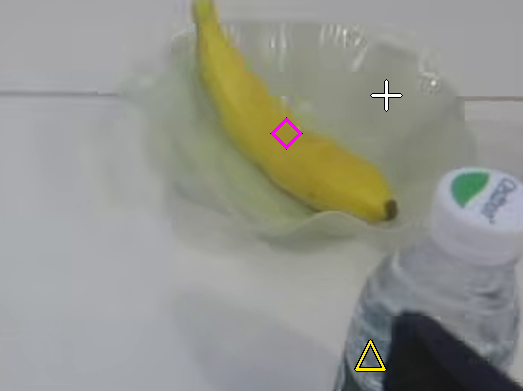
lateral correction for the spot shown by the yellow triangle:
Right
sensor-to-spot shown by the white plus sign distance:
53.2 cm
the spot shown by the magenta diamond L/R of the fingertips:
Right
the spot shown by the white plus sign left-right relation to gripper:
Right
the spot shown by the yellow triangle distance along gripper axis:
14.5 cm
